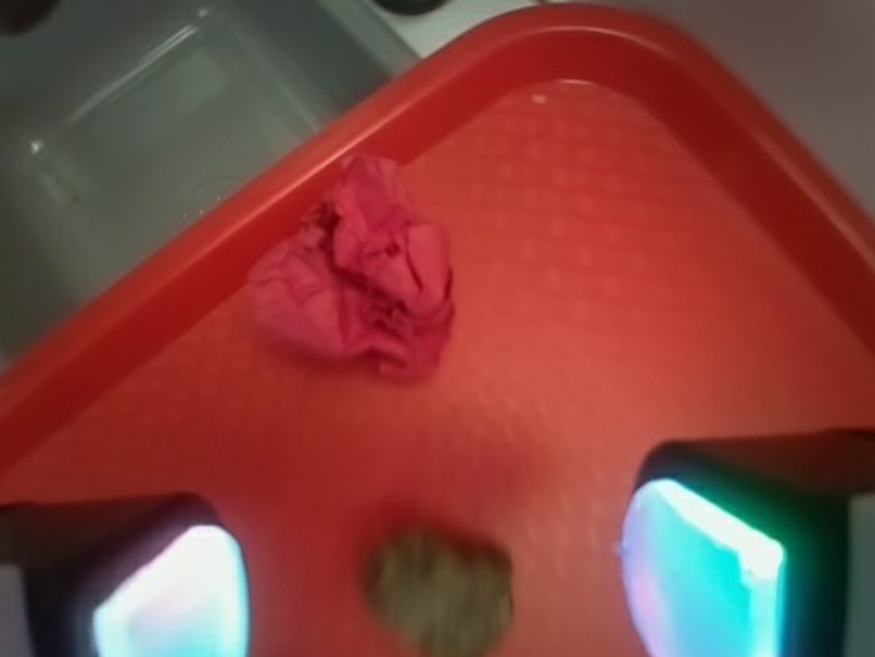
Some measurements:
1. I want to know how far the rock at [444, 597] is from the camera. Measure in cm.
10.7
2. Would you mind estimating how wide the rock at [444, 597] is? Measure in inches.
1.2
